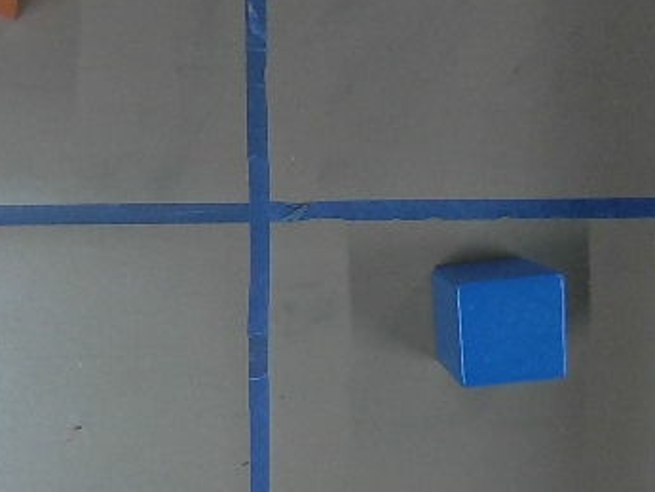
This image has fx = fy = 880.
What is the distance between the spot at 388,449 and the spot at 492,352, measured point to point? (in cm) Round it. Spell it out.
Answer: nine centimetres
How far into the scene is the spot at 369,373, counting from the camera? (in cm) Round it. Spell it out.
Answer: forty-five centimetres
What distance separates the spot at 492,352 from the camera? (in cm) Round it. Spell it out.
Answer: forty centimetres
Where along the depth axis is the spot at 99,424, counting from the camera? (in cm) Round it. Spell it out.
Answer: forty-four centimetres
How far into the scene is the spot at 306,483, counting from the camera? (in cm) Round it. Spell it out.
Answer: forty-five centimetres
